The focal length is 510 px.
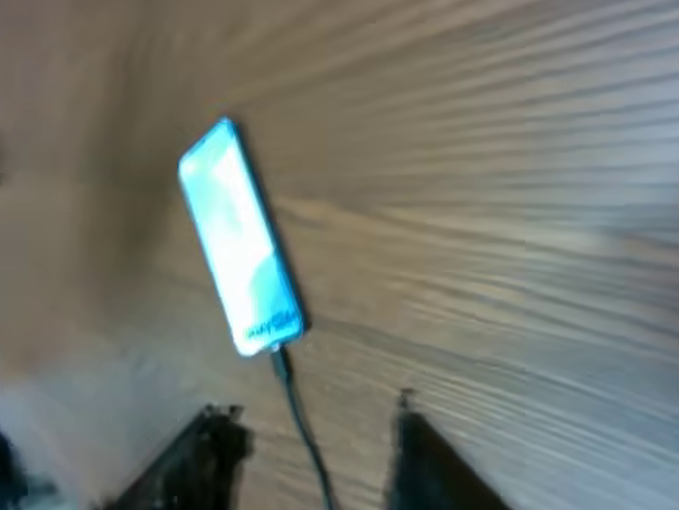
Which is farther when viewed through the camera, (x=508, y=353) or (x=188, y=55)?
(x=188, y=55)

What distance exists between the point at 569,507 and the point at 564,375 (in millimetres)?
65

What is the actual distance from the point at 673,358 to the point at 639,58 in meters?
0.120

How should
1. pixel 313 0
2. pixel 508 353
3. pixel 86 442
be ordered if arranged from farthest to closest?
pixel 86 442
pixel 313 0
pixel 508 353

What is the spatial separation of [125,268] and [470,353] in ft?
1.142

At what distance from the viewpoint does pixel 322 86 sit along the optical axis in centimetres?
29.9

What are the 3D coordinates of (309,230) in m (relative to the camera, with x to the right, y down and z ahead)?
(-0.019, -0.015, 0.320)

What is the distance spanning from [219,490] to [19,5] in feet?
2.202

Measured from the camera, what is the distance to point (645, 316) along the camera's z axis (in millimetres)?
211

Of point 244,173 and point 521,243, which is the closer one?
point 521,243

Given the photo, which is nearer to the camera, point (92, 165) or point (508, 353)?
point (508, 353)

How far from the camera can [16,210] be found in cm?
63.7

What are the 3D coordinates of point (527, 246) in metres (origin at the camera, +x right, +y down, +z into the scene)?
(0.087, -0.004, 0.237)

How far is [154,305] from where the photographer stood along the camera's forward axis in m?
0.449

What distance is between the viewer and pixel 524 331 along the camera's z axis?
9.57 inches

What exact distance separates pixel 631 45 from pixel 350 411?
0.793 ft

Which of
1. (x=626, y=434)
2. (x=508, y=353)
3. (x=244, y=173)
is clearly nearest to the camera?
(x=626, y=434)

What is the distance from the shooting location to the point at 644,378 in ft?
0.704

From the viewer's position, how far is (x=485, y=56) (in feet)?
0.780

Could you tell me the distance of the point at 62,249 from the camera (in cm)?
56.1

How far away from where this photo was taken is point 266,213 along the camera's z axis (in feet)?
1.120

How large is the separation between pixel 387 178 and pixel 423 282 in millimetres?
60

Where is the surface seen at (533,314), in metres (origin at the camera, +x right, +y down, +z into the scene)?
(0.091, 0.028, 0.239)
